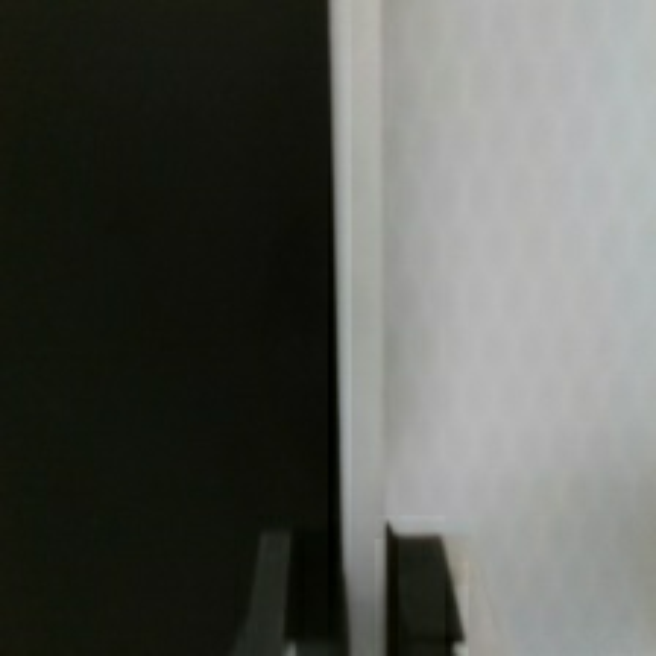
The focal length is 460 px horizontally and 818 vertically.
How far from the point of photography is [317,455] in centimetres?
10.1

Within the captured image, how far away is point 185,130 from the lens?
3.70 inches

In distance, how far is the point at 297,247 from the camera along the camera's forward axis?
0.095 meters

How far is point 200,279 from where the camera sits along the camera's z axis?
98 millimetres

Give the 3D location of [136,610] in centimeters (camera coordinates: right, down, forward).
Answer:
(-4.7, 3.9, 11.1)

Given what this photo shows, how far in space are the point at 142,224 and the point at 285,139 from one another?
32 millimetres

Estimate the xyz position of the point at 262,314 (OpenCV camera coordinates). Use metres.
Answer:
(-0.015, -0.001, 0.098)

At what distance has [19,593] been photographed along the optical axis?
113 millimetres

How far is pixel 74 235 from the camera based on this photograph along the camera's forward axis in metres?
0.099

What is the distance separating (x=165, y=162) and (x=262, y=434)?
0.038 meters

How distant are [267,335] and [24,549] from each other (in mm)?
68

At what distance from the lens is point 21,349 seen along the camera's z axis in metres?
0.104

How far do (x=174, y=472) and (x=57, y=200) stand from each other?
0.134 feet

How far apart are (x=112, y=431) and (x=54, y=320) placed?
0.061 feet

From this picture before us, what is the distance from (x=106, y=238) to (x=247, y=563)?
0.051 meters

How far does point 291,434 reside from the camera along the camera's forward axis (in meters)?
0.101

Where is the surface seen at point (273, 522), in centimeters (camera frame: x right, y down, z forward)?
(-1.3, 2.5, 10.4)

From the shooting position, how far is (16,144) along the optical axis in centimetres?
9.7
